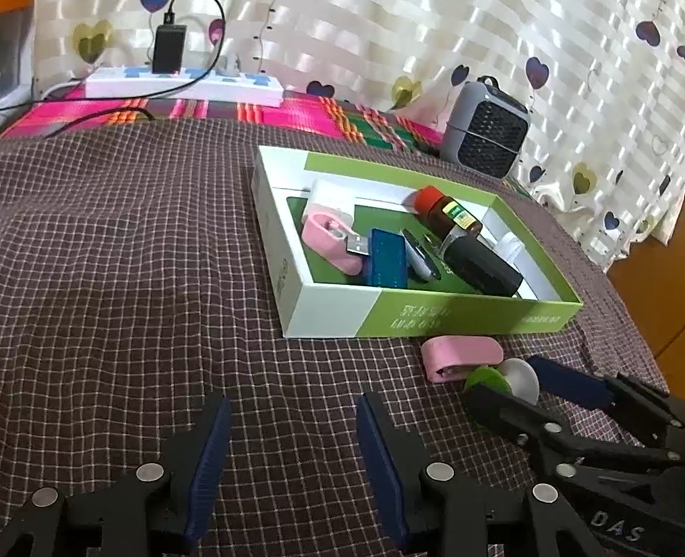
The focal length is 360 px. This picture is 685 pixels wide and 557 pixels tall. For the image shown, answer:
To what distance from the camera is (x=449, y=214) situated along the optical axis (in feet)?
0.923

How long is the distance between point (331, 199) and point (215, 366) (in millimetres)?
140

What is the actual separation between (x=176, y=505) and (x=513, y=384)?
17.2 cm

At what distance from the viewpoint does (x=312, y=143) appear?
0.361m

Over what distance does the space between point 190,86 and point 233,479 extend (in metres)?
0.429

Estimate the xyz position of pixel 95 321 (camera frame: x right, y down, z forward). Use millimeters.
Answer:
(-115, 19, 141)

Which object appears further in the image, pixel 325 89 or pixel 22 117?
pixel 325 89

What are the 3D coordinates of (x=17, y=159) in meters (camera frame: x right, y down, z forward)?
(-0.222, -0.092, 0.170)

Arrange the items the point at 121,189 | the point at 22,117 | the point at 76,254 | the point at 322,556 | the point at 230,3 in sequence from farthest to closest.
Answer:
the point at 230,3 > the point at 22,117 > the point at 121,189 > the point at 76,254 > the point at 322,556

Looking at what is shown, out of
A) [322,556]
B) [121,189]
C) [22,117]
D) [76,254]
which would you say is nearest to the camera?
[322,556]

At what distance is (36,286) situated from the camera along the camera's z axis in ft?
0.458

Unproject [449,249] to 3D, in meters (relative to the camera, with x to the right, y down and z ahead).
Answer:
(0.080, -0.022, 0.261)

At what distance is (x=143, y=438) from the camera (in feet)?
0.370

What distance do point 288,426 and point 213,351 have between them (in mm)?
48

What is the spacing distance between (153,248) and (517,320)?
0.234 m

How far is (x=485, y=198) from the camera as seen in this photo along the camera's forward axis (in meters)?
0.341

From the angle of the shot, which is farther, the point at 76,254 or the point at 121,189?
the point at 121,189

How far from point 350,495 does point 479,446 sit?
0.261 feet

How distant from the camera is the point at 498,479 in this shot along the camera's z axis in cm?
15.6

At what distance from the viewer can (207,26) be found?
1.333 ft

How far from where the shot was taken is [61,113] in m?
0.286

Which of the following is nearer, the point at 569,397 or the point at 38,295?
the point at 38,295

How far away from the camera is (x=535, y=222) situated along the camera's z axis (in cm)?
46.1
